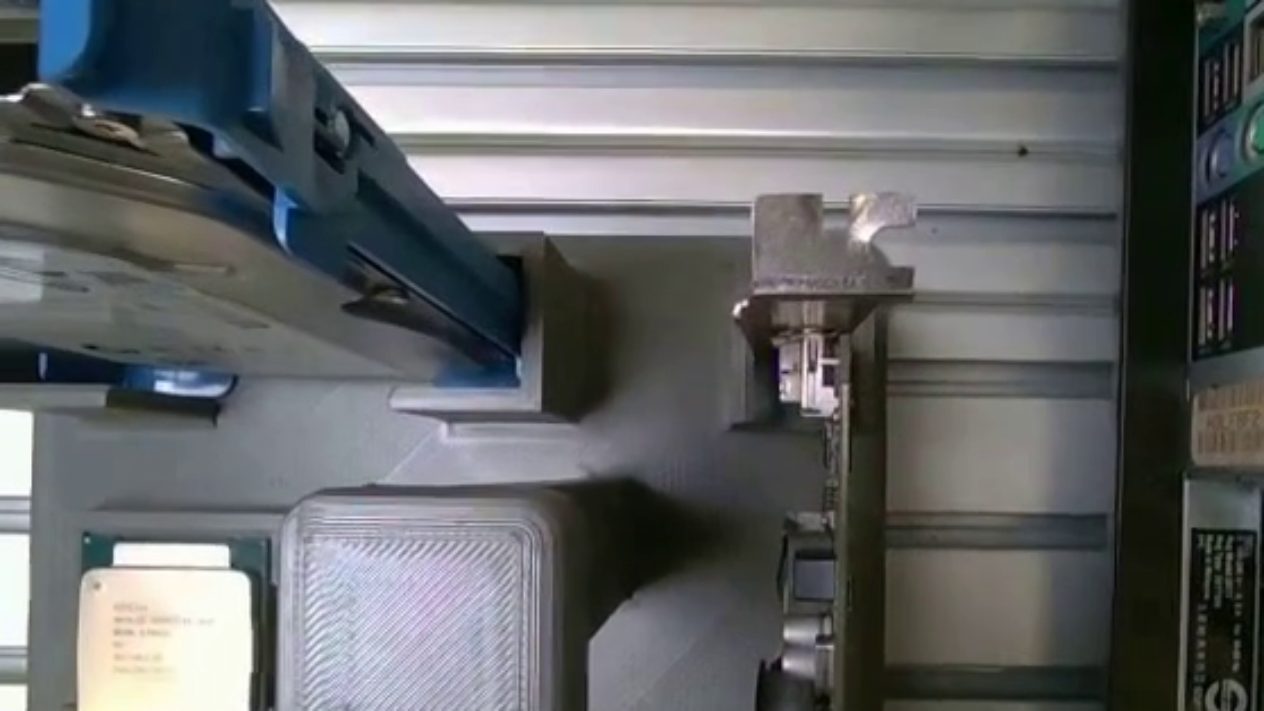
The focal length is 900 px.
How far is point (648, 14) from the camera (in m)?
0.231
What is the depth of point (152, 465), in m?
0.223
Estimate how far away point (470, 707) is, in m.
0.083
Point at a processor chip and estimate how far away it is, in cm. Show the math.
Location: (164, 641)
Edges: (78, 649), (254, 649)
Size in pixels = 254 − 78 = 176 px
True size ≈ 4.2 cm
Distance = focal length × true size / size in pixels = 900 × 4.2 / 176 = 21.5 cm
